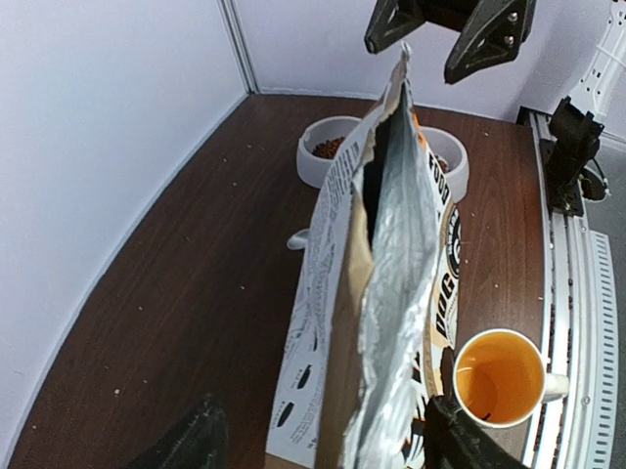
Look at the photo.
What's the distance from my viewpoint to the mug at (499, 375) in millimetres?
306 millimetres.

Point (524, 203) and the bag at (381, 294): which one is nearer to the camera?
The bag at (381, 294).

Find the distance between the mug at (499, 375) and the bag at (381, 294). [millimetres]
312 millimetres.

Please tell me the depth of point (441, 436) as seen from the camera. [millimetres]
69 millimetres.

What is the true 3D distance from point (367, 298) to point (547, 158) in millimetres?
627 millimetres.

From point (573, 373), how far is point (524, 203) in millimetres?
284 millimetres.

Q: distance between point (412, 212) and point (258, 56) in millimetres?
845 millimetres.

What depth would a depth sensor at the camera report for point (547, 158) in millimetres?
514 millimetres.

